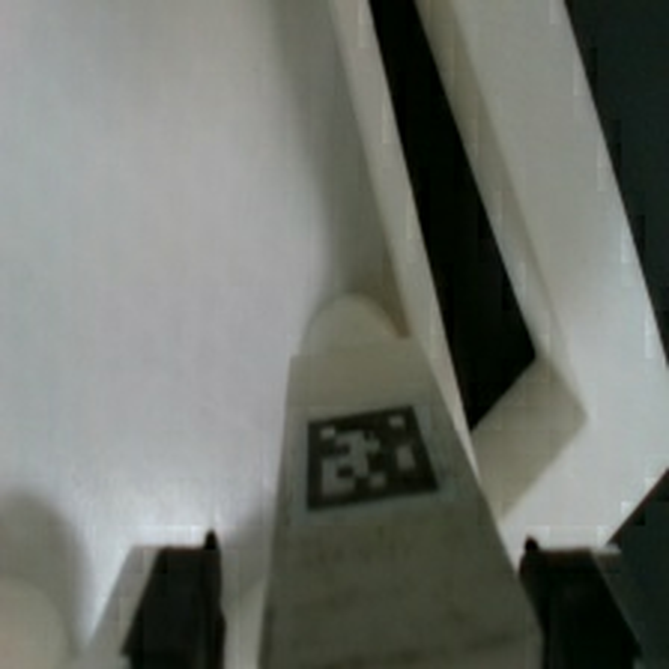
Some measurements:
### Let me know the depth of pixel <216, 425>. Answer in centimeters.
It's roughly 12.9 centimeters from the lens.

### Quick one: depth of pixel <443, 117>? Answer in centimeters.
Close to 12.6 centimeters.

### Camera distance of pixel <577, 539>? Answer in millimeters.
118 millimeters from the camera.

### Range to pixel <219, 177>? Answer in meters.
Around 0.121 meters.

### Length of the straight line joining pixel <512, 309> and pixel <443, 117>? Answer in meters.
Around 0.036 meters.

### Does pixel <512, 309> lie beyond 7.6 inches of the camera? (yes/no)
no

